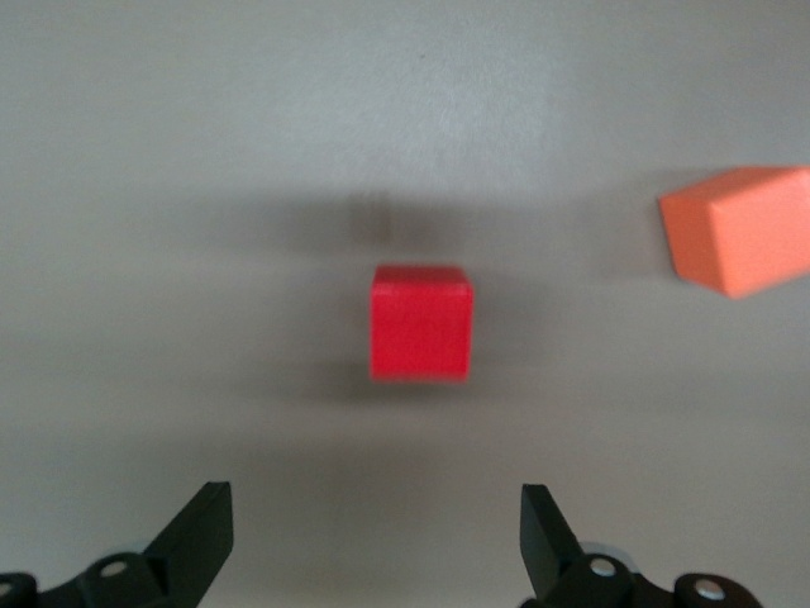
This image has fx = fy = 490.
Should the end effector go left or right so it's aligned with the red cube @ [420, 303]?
Right
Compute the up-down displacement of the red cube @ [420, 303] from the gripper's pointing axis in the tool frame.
5.9 centimetres up
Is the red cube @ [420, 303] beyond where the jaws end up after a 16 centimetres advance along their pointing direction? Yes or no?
No
